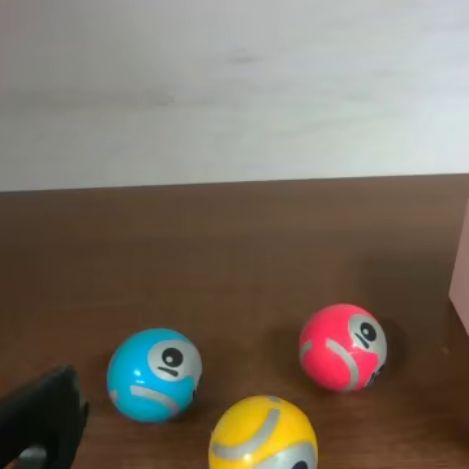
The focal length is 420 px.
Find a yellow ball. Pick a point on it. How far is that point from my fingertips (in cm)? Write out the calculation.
Where the fingertips would meet: at (285, 385), depth ≈ 9.5 cm
Yellow ball: at (263, 434), depth ≈ 20.9 cm
Ahead = object depth − fingertip depth = 20.9 − 9.5 = 11.4 cm
Right of the fingertips ≈ -1.2 cm
Down from the fingertips ≈ 6.5 cm
Total distance = √(ahead² + right² + down²) = √(11.4² + (-1.2)² + 6.5²) = 13.2 cm
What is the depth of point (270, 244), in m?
0.475
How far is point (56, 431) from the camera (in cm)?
8.4
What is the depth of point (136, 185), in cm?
62.5
